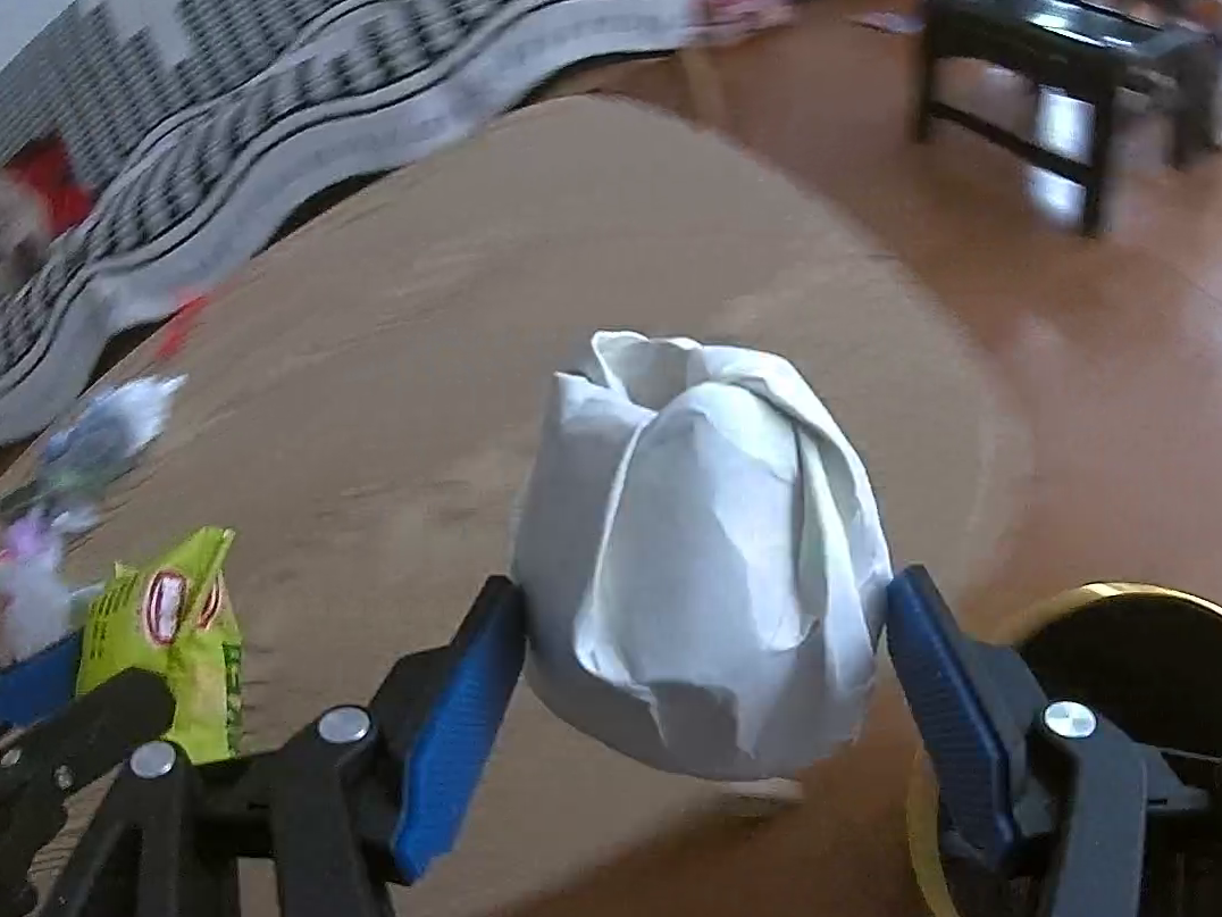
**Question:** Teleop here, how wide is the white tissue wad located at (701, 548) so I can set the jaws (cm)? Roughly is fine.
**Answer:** I'd estimate 6 cm.

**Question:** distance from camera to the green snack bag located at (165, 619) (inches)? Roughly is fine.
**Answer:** It's about 5 in away.

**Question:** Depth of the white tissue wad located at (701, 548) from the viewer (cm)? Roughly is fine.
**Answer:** Looks like 9 cm.

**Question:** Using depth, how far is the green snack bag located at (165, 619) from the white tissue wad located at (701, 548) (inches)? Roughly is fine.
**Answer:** I'd say 5 in.

